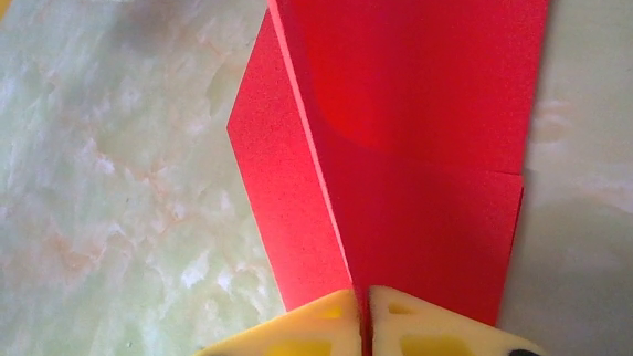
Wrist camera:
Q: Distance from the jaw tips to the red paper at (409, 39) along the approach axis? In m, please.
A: About 0.037m, forward only.
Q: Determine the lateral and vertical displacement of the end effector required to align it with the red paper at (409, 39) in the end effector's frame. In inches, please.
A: Move 0.4in right and 2.0in up.
